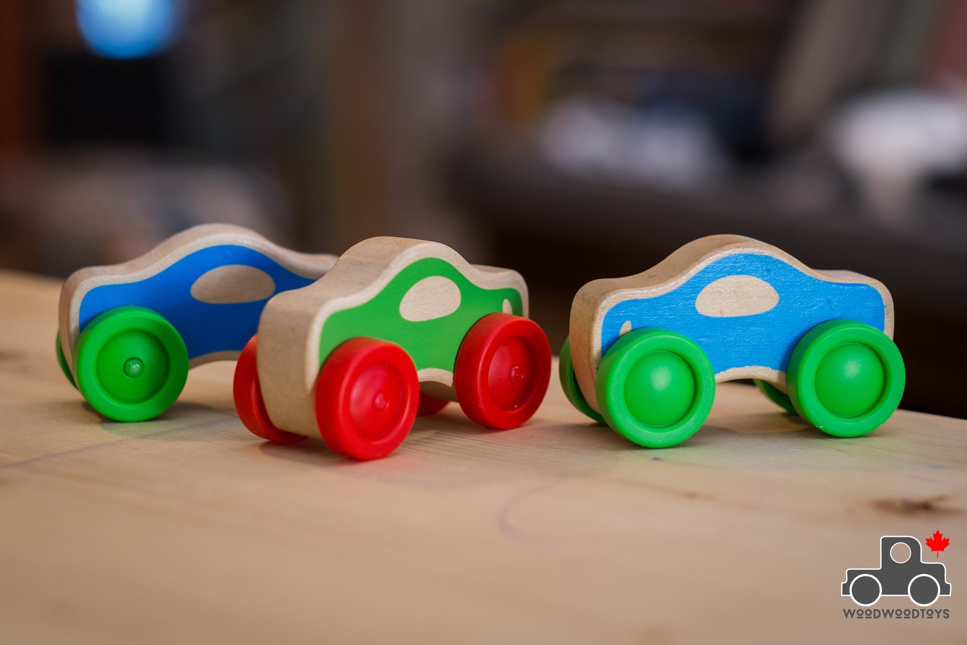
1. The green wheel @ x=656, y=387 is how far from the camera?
396 millimeters
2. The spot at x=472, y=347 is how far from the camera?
411 millimeters
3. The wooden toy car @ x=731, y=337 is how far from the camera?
410 millimeters
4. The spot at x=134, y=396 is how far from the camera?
423 millimeters
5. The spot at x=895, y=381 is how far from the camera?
411 millimeters
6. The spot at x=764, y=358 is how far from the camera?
413 millimeters
